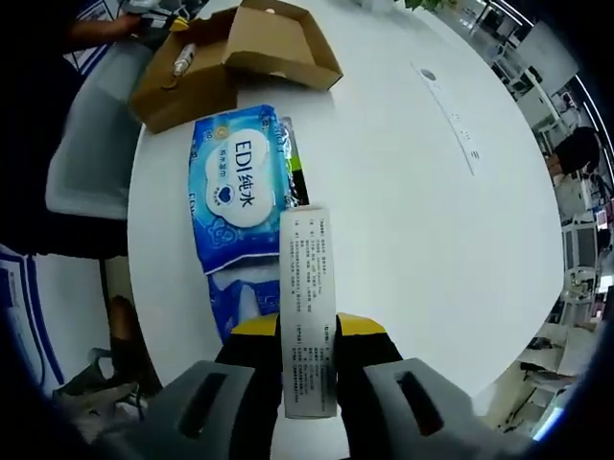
[request] Depth to the point at (386,201), please. Tell me briefly.
[reply] Roughly 9.4 inches from the viewpoint.
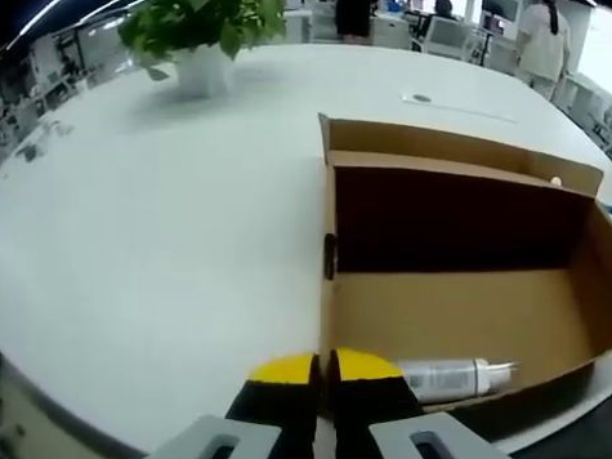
[request] Depth to the point at (460,292), please. Tell me briefly.
[reply] Roughly 7.9 inches from the viewpoint.
